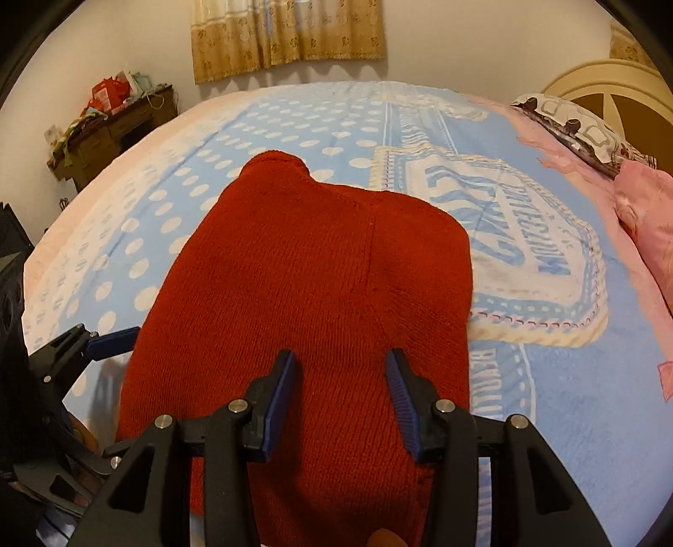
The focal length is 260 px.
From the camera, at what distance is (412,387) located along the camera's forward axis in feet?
0.284

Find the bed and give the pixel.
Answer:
[568, 400]

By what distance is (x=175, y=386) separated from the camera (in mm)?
108

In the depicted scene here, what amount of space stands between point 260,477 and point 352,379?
6.4 centimetres

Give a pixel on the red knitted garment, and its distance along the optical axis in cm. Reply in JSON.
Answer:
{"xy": [311, 303], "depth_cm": 13.5}

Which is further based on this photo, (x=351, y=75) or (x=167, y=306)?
(x=351, y=75)

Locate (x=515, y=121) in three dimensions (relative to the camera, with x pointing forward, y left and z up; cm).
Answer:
(52.9, -54.8, 52.2)

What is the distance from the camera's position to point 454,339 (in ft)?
0.394

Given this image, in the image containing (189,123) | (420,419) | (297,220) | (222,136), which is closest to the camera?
(420,419)

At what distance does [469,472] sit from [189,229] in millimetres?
312

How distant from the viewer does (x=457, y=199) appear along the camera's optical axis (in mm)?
252

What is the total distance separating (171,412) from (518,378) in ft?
0.674

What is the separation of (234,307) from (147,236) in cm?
23.4

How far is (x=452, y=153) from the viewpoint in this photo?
0.329 metres

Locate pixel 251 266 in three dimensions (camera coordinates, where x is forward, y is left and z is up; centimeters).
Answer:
(15.0, 5.3, 1.4)

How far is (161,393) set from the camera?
10.4 centimetres

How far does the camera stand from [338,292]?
137mm

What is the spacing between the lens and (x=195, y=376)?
11.3cm

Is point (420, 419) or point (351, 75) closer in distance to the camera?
point (420, 419)
